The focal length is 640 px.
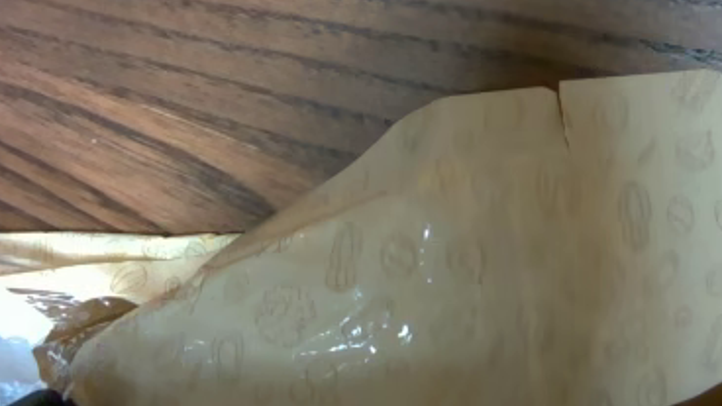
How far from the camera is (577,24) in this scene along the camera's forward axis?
0.307 ft

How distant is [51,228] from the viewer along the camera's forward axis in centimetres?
13.1

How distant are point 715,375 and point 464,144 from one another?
50 millimetres

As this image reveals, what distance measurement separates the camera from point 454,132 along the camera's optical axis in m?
0.096

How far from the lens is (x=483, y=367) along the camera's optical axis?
0.296 feet

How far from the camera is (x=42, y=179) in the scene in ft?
0.426

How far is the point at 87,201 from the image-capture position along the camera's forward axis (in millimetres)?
127

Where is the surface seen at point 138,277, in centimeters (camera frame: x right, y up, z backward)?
(-3.9, -1.3, -11.7)

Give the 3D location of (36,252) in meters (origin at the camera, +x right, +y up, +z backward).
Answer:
(-0.061, -0.009, -0.126)

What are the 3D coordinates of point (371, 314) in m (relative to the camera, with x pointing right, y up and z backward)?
(0.002, -0.016, -0.091)

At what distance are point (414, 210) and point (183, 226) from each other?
0.163ft

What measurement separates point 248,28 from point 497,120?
0.047 meters

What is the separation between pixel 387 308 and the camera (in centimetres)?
9.1

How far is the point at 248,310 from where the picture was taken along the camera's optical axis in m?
0.095

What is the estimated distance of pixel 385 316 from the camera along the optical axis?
0.091 m

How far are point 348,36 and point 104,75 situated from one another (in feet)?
0.159

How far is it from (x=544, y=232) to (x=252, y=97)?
0.182 ft

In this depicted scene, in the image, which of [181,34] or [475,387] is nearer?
[475,387]

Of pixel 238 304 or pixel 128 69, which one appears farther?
pixel 128 69

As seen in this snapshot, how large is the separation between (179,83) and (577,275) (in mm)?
76
